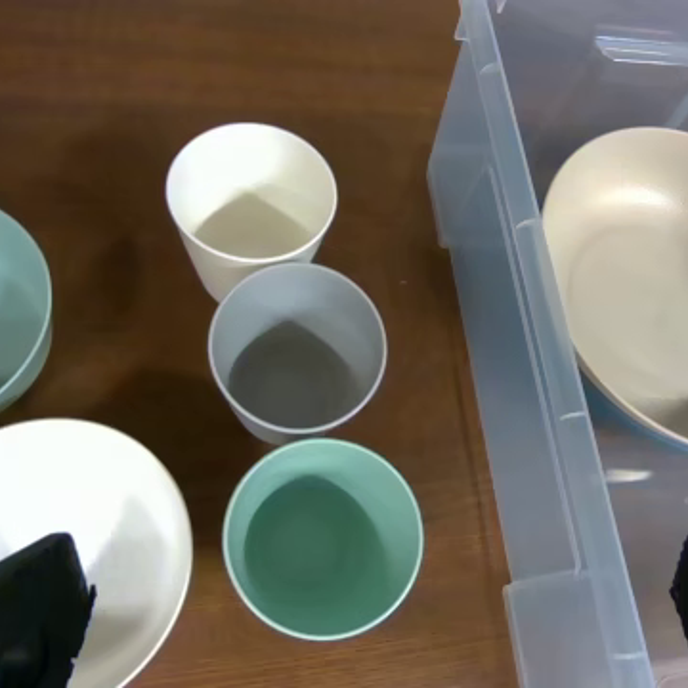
The forward distance from the fingertips along the tool axis to the white cup at <253, 197> is 28 centimetres.
To bring the tool in line with the white cup at <253, 197>, nudge it left.
The forward offset of the green cup at <323, 532> from the gripper's fingertips along the approach axis is 17 centimetres.
Horizontally, the green cup at <323, 532> is offset from the gripper to the left.
